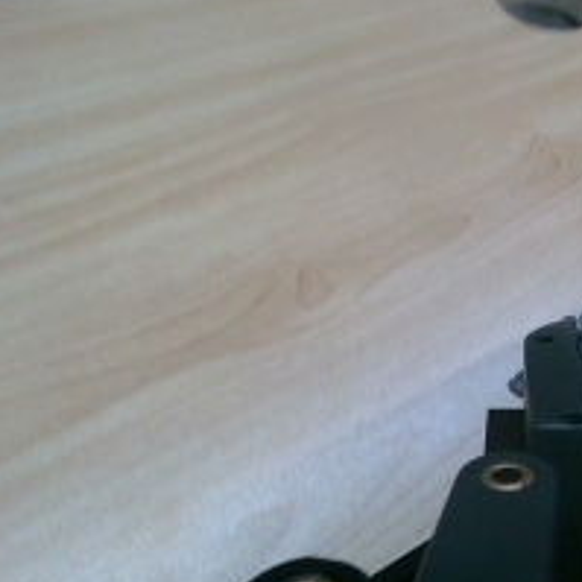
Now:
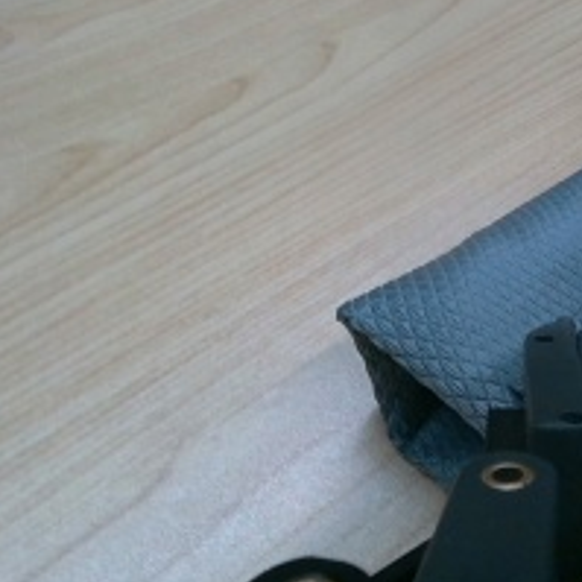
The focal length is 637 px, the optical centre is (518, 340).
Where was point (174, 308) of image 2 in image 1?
out of view
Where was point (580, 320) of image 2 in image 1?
moved
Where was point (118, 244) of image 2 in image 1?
hidden
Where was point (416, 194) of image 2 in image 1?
out of view
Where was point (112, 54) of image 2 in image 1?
[420, 311]
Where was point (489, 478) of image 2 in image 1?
on the gripper
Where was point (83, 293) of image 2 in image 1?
out of view
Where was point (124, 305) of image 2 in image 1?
out of view
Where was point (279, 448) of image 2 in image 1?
out of view
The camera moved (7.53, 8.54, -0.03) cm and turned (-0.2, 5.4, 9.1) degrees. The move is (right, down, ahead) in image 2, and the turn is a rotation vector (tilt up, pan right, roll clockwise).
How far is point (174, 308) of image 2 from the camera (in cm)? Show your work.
Same point in image 1: out of view, so can't triangulate
Estimated depth ≈ 15.0 cm
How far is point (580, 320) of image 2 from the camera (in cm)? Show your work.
Same point in image 1: it moved, so can't triangulate
Estimated depth ≈ 10.5 cm
